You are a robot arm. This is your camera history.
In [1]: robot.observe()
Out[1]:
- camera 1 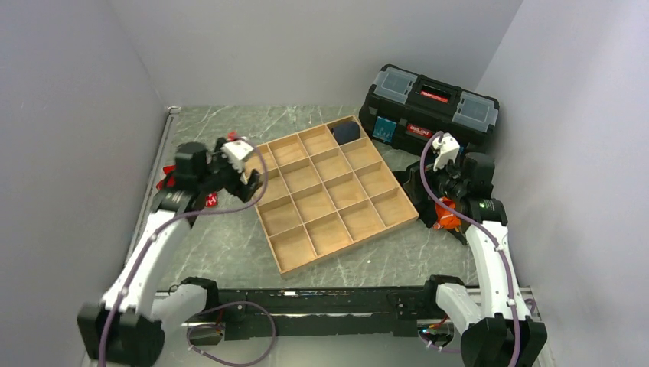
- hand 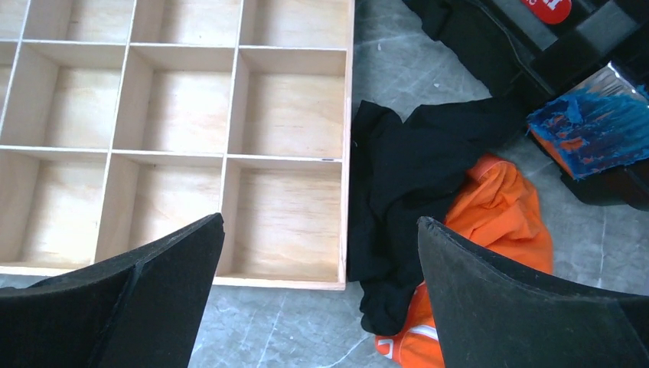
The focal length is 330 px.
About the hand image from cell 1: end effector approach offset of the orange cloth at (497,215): 8.6 cm
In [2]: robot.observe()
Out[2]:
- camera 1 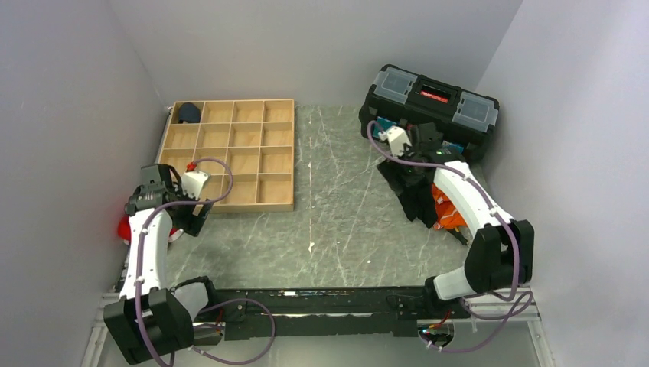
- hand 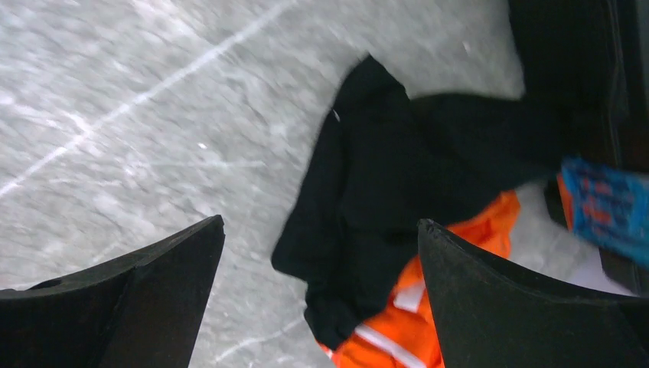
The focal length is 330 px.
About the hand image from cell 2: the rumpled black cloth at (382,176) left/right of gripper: Right
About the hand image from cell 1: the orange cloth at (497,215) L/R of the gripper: Right
